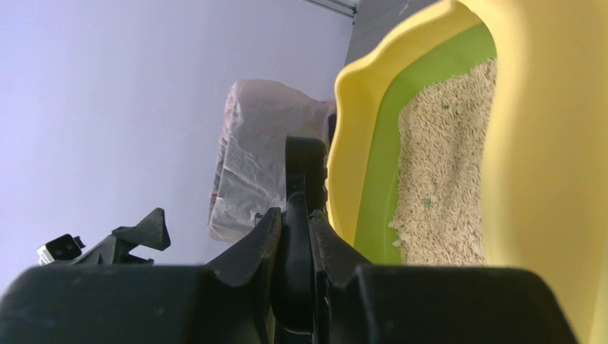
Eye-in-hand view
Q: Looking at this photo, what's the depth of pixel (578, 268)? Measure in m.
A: 0.155
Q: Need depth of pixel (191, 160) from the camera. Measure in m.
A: 0.817
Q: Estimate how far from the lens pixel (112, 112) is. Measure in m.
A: 0.747
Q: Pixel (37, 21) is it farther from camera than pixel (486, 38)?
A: yep
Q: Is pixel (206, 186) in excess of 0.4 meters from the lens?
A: yep
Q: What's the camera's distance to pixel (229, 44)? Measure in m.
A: 0.789
